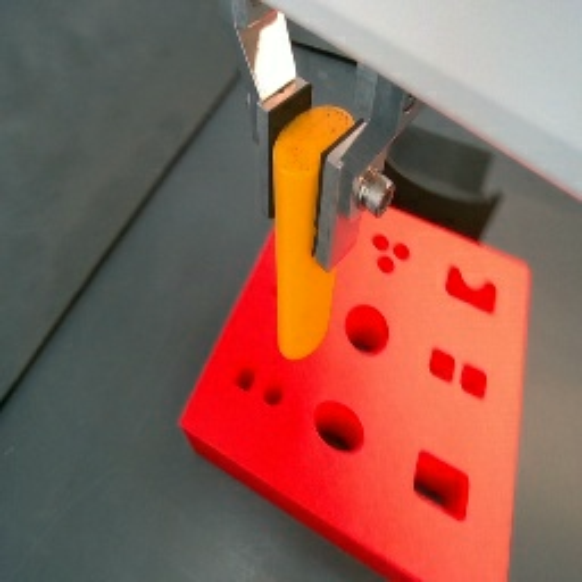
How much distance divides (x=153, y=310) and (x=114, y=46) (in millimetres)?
239

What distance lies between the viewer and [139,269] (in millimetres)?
389

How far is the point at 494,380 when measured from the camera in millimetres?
276

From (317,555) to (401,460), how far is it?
0.282ft

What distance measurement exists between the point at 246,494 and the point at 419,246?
22.6 centimetres

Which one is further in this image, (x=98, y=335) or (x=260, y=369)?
(x=98, y=335)

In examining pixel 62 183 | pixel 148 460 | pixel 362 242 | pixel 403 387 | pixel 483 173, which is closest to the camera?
pixel 403 387

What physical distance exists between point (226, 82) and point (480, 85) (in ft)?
1.747

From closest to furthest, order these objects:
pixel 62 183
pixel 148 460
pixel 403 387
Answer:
pixel 403 387
pixel 148 460
pixel 62 183

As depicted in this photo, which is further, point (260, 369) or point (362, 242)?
point (362, 242)

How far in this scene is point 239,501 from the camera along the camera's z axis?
286 millimetres

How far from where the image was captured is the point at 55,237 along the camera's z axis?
356 mm

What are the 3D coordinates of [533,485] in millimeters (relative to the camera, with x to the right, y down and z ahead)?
(204, 118, 289)

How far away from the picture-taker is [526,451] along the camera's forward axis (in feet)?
0.985

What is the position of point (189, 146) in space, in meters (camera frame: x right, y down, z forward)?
(-0.128, -0.149, 0.480)

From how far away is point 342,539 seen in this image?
247mm

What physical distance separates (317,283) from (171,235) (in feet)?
0.962

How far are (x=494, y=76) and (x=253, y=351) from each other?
0.802ft

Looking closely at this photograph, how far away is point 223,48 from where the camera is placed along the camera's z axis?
1.746 ft

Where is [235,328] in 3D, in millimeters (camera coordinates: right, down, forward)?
(-41, 22, 298)

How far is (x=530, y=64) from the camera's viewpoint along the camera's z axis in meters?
0.058

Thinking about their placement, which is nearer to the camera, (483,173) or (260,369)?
(260,369)

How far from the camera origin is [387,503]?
0.239m
